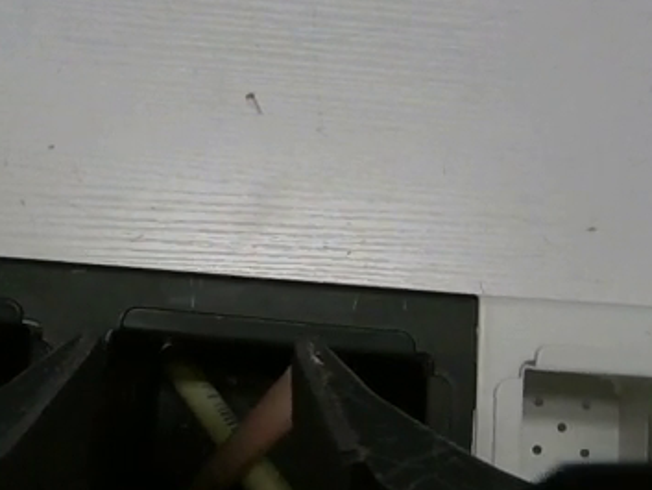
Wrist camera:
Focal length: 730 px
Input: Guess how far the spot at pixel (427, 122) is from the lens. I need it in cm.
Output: About 32 centimetres.
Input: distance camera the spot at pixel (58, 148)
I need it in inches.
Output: About 12 inches.
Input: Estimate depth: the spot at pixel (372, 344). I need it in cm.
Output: About 17 centimetres.
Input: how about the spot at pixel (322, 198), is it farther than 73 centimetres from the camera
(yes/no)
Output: No.
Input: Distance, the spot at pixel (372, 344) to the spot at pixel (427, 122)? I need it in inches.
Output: About 7 inches.
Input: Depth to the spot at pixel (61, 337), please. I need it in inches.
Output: About 6 inches.
